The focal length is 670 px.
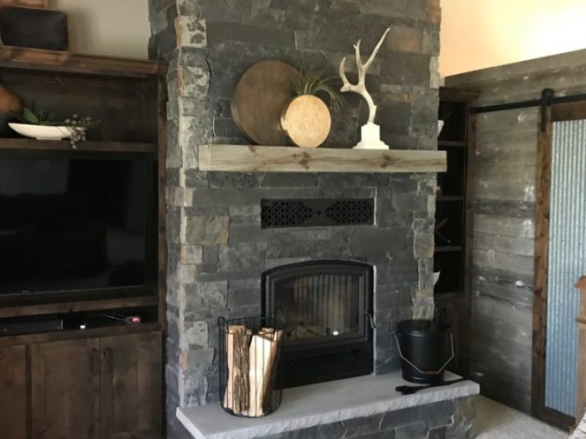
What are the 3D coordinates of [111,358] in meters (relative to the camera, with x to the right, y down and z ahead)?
(-0.97, 0.74, 3.61)

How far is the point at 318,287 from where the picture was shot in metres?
3.82

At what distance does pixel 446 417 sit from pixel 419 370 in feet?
1.10

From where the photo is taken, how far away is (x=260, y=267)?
3.60 metres

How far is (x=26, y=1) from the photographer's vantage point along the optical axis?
3.60 m

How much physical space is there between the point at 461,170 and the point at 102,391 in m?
2.83

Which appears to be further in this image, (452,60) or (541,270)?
(452,60)

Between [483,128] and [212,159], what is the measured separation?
7.32 ft

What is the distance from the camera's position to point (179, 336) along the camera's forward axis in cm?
349

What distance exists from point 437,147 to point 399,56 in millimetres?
641

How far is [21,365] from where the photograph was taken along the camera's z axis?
3400 mm

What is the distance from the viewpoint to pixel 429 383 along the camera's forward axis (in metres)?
3.75

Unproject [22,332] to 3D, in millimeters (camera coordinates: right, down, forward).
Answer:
(-1375, 575, 3431)

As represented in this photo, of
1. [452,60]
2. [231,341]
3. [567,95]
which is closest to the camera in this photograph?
[231,341]

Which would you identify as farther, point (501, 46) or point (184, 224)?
point (501, 46)

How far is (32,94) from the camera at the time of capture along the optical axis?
12.0ft

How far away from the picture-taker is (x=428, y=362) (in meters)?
3.73

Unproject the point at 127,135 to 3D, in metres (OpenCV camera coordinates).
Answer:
(-0.96, -0.49, 3.90)

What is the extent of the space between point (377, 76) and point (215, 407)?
6.71ft

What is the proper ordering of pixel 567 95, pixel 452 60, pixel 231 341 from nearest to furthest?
pixel 231 341 < pixel 567 95 < pixel 452 60

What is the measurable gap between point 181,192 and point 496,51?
299 centimetres

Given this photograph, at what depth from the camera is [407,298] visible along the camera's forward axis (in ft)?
13.3

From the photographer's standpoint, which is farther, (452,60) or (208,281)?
(452,60)
